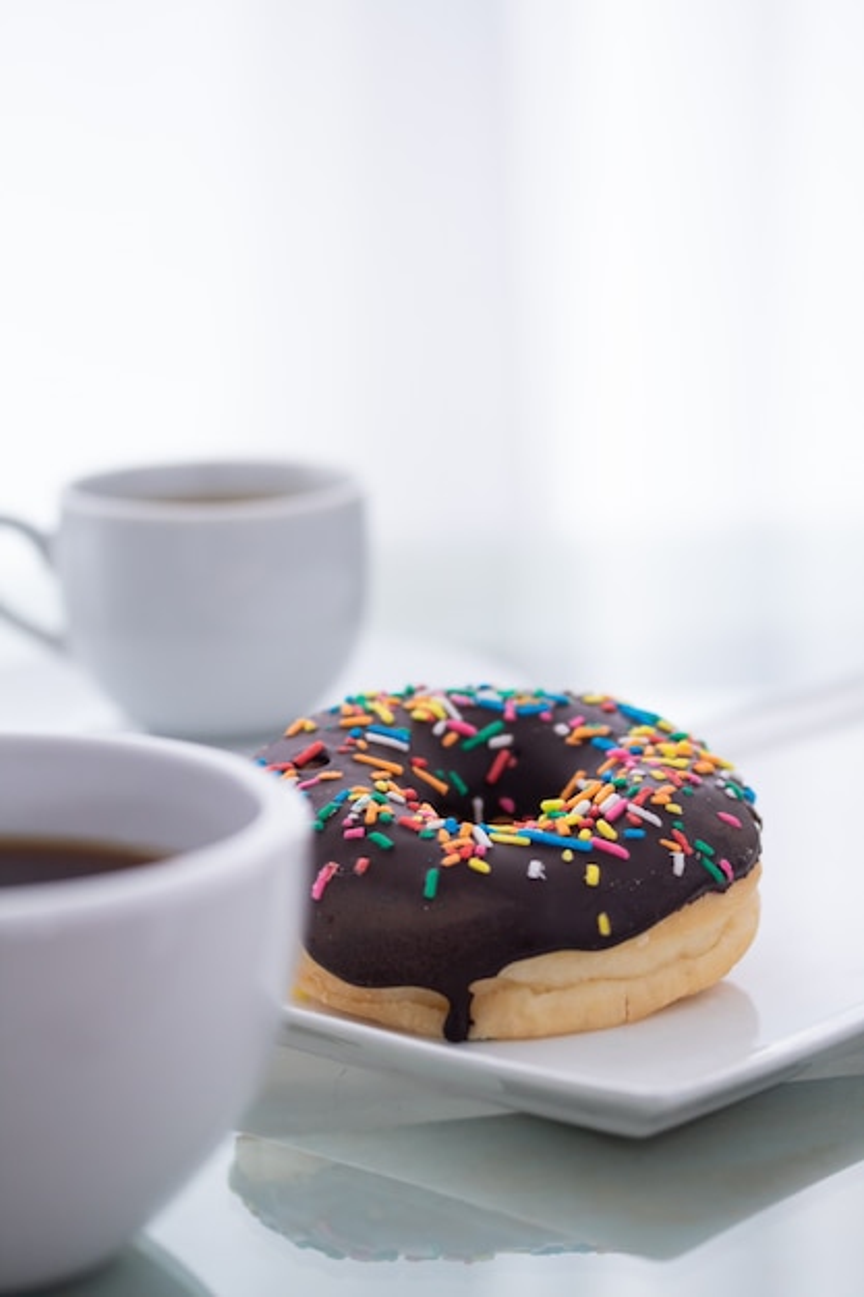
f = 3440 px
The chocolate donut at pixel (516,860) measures 8 cm across.
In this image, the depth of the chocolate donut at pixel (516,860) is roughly 61 cm.
